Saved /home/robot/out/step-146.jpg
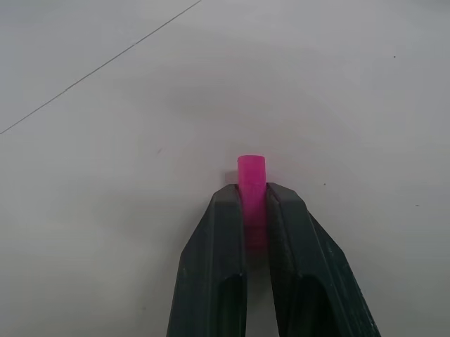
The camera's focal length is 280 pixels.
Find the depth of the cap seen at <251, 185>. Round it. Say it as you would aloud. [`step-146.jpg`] four inches
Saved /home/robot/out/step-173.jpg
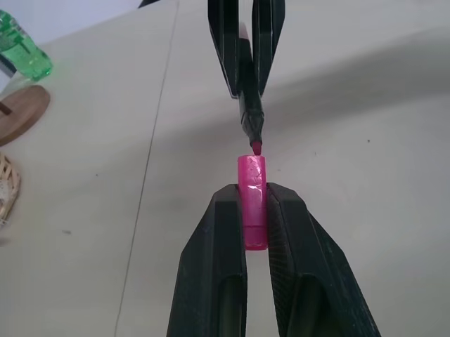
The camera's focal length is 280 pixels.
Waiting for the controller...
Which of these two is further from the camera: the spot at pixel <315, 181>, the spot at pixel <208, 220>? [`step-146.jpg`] the spot at pixel <315, 181>
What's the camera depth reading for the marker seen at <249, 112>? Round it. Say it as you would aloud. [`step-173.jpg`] four inches
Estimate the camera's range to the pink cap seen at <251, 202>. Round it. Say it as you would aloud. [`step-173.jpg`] four inches
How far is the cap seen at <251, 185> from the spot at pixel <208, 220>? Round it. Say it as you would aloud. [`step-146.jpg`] one inch
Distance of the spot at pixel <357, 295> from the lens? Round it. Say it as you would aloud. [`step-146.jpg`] two inches
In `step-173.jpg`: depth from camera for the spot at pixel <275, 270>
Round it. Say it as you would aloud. three inches
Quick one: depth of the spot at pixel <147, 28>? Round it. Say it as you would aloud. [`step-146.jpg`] seven inches
